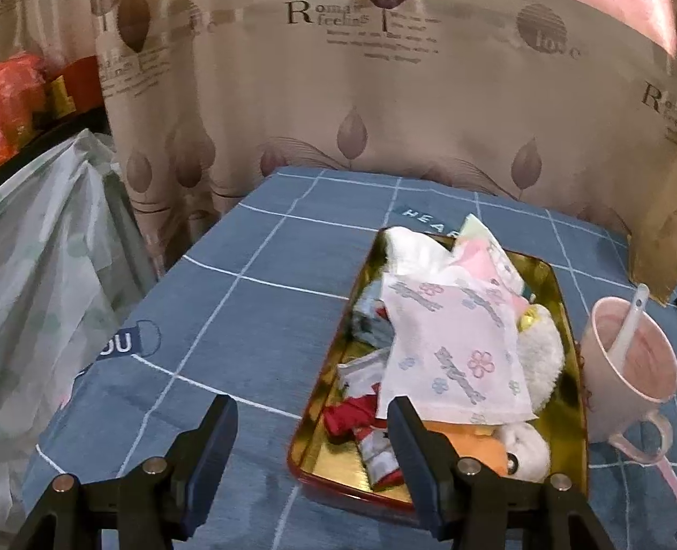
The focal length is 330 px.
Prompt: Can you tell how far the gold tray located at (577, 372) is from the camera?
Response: 18 cm or so.

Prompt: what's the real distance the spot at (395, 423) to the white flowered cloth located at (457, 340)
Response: Close to 7 cm.

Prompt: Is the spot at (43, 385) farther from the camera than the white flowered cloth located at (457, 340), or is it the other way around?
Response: The spot at (43, 385) is farther.

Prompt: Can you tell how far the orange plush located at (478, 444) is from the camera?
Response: It's 14 cm away.

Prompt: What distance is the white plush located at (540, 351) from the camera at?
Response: Around 18 cm.

